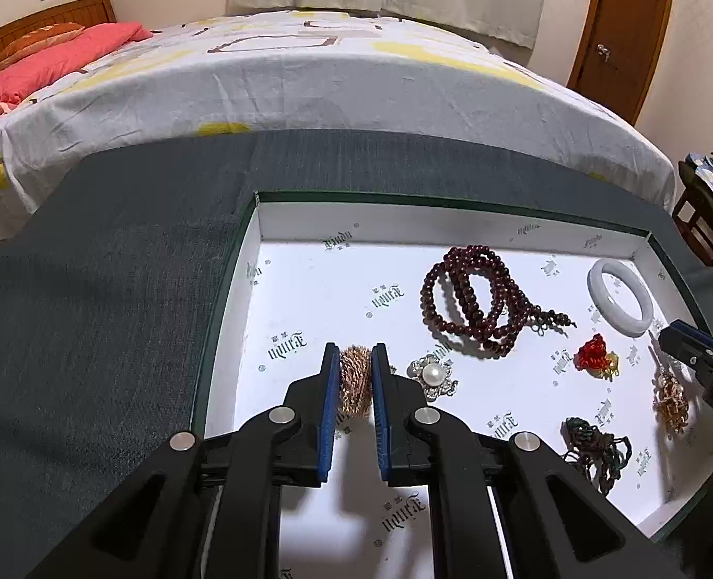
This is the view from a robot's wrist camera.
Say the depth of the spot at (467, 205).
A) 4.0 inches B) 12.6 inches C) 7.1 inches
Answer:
C) 7.1 inches
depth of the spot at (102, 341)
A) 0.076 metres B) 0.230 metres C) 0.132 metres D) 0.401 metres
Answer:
C) 0.132 metres
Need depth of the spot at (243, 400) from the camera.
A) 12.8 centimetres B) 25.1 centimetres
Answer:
A) 12.8 centimetres
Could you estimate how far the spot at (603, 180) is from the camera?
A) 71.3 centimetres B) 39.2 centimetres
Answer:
B) 39.2 centimetres
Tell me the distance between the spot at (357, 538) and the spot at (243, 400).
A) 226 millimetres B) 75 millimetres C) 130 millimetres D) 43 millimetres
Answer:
B) 75 millimetres
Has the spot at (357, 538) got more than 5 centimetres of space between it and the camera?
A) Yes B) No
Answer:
A) Yes
